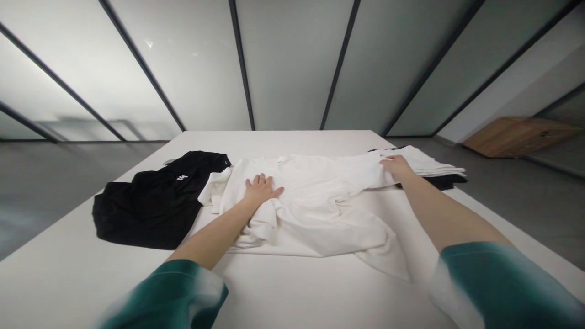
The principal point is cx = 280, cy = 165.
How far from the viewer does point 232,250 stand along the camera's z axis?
31.8cm

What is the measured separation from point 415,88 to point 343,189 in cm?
221.6

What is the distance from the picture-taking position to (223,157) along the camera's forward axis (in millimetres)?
655

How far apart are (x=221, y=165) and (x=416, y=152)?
2.603 feet

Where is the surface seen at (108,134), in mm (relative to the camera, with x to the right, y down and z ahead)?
(-2750, -652, 2278)

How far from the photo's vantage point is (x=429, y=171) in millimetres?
450

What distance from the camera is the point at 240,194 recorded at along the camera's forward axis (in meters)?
0.461

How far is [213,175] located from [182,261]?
0.280m

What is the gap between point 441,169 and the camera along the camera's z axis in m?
0.457

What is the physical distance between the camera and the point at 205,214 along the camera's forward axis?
15.79 inches

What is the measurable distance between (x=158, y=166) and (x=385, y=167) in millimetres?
872

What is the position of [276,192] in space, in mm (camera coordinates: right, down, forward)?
(-12, 113, 447)

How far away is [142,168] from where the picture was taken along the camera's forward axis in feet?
1.937

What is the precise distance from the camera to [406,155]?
1.775 ft

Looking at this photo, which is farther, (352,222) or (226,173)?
(226,173)

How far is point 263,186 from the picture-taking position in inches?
18.28

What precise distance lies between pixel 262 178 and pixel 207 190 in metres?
0.180

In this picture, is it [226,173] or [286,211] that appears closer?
[286,211]

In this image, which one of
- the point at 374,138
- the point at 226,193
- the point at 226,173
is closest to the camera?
the point at 226,193

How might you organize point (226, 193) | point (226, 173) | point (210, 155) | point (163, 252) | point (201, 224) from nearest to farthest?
point (163, 252) < point (201, 224) < point (226, 193) < point (226, 173) < point (210, 155)

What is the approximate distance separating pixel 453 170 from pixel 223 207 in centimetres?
71.8

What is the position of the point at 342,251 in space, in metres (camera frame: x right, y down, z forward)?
(0.134, 0.248, 0.308)
